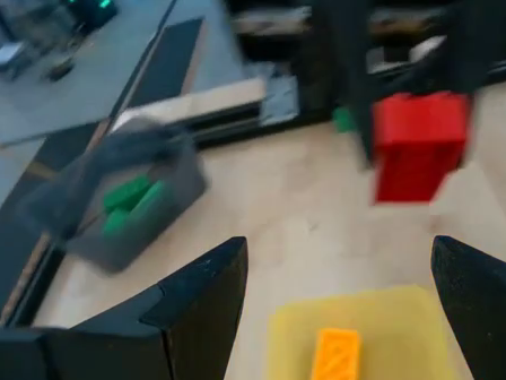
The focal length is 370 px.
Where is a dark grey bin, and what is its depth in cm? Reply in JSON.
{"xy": [150, 150], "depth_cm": 54.7}
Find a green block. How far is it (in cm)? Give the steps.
Pixel: (123, 198)
Endpoints: (105, 208), (150, 185)
Apparent size = sqrt((150 - 105)^2 + (208 - 185)^2) = 51 px
Physical size: about 6.4 cm
Distance from the camera = focal length * physical size / apparent size = 370 * 6.4 / 51 = 46.4 cm
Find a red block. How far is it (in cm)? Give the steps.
Pixel: (419, 120)
Endpoints: (376, 147), (463, 147)
Apparent size = 463 - 376 = 87 px
Physical size: about 3.2 cm
Distance from the camera = focal length * physical size / apparent size = 370 * 3.2 / 87 = 13.6 cm
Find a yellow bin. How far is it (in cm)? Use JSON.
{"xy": [394, 316], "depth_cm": 29.1}
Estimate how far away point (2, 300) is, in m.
1.51
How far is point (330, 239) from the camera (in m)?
0.39
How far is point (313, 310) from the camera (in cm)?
28.6
